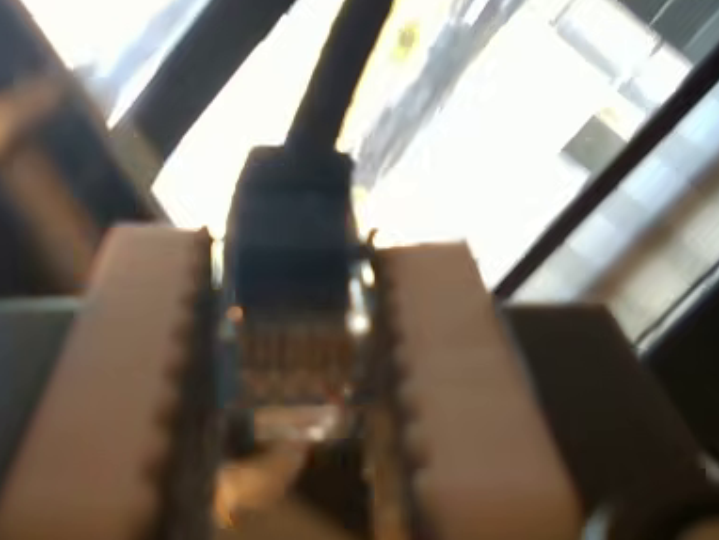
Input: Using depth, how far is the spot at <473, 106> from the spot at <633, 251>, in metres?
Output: Roughly 0.567 metres
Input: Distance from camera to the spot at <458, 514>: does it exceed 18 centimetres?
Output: No
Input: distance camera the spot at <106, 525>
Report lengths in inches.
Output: Roughly 2.9 inches
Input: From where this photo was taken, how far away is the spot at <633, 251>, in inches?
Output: Roughly 105.7 inches
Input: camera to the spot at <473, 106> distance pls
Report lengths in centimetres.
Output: Roughly 293.9 centimetres
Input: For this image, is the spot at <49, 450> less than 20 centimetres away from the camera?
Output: Yes
